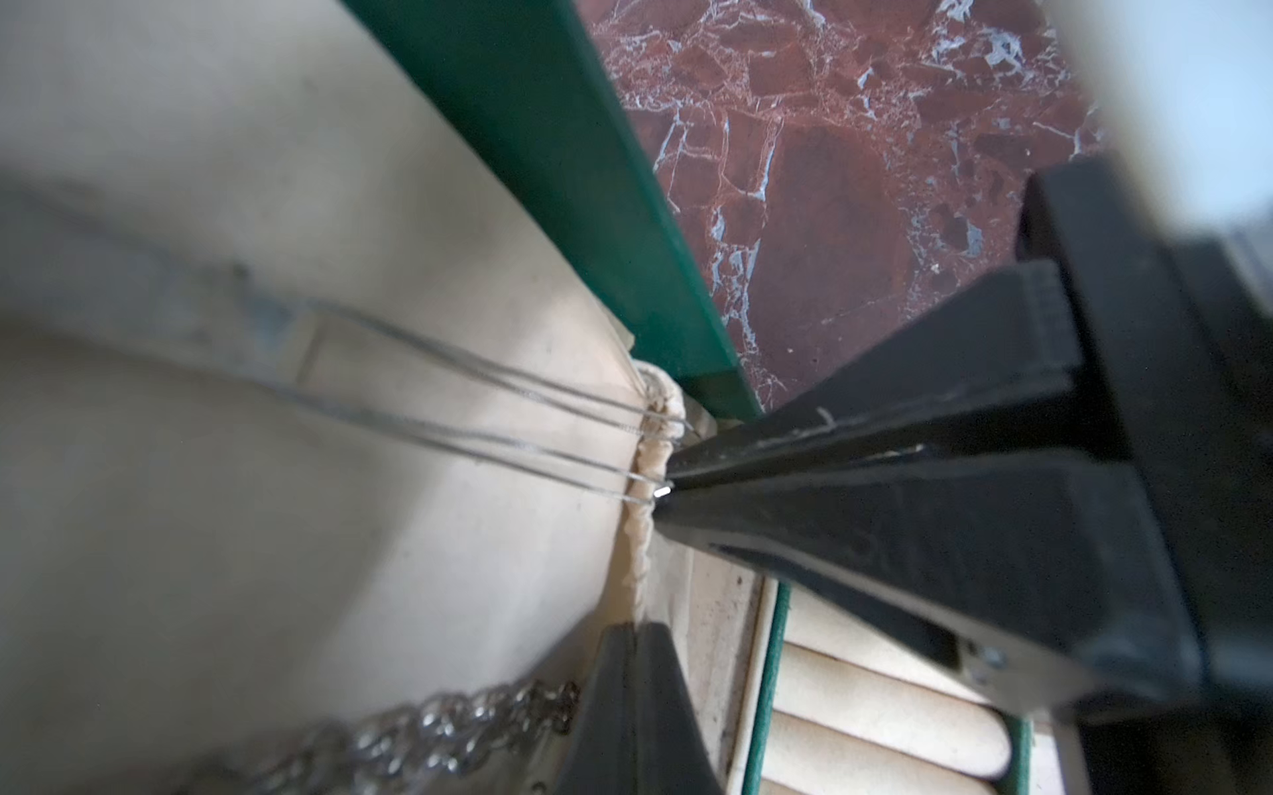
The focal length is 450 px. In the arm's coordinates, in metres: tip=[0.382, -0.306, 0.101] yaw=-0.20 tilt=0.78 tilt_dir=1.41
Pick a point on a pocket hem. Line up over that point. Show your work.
Pocket hem: at (648, 544)
Going straight down, the gripper lands at: (641, 600)
Error right in the picture: about 0.003 m
Error up in the picture: about 0.019 m
Picture right, in the arm's axes = (cos(yaw), sin(yaw)) = (cos(-0.20), sin(-0.20)) = (0.980, -0.199)
Picture up, in the arm's axes = (-sin(yaw), cos(yaw)) = (0.199, 0.980)
Move = error right * picture right + error up * picture up = 0.003 * (0.980, -0.199) + 0.019 * (0.199, 0.980) = (0.007, 0.018) m
Target = tip + move = (0.382, -0.306) + (0.007, 0.018) = (0.389, -0.288) m
Length of the move = sqrt(0.007^2 + 0.018^2) = 0.019 m
Lined up already (within 0.02 m)? 0.019 < 0.02, so yes
